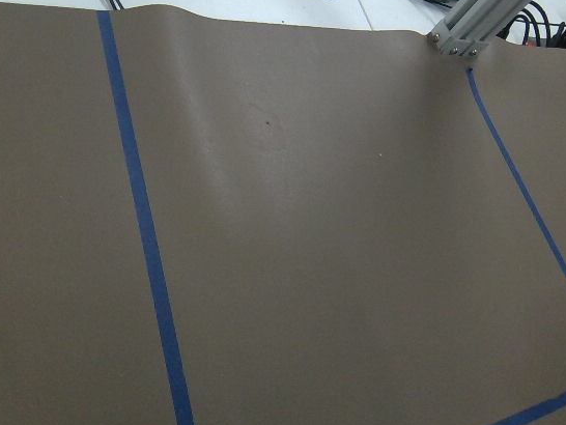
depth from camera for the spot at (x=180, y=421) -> 29.2 centimetres.
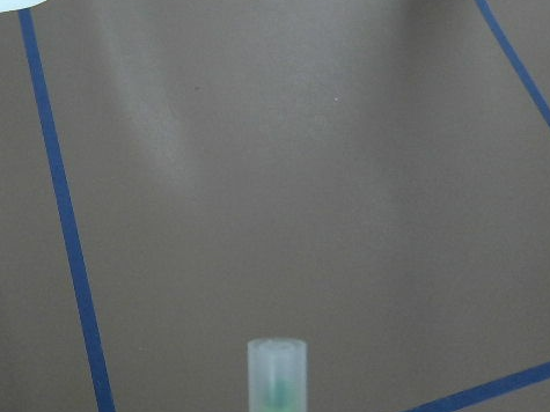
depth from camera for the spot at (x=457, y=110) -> 46.3 centimetres.
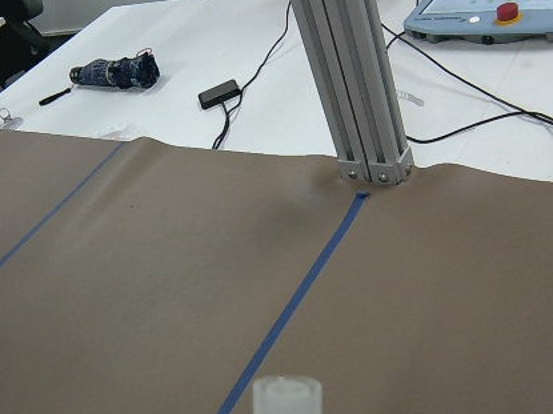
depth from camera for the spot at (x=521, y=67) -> 87.4 centimetres.
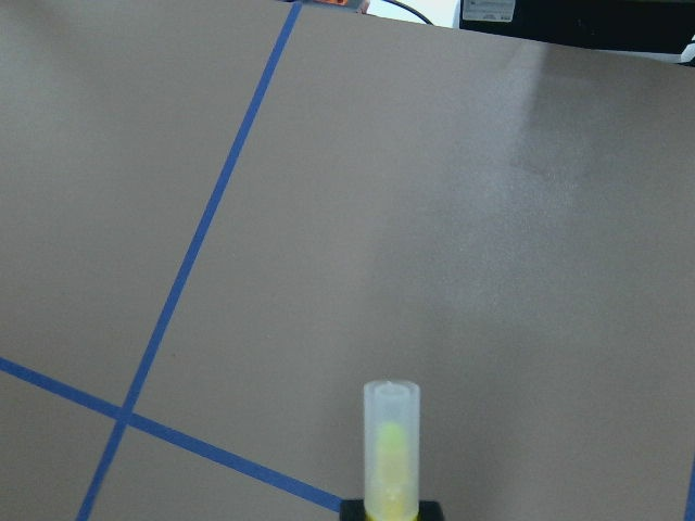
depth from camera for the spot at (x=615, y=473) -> 33.1 centimetres.
